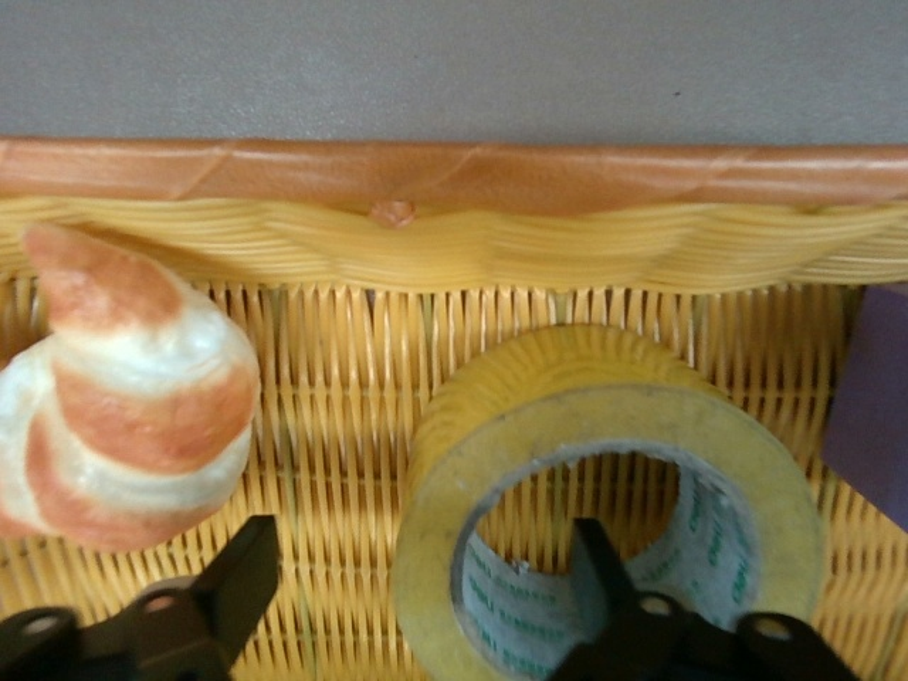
<question>From the camera's view, which side of the tape should I push, left or right, to slide it away from the purple block at pixel (866, 447)?</question>
<answer>right</answer>
<question>If the tape were pushed straight toward the purple block at pixel (866, 447), which way would it move from the camera's view, right or left?</question>
<answer>right</answer>
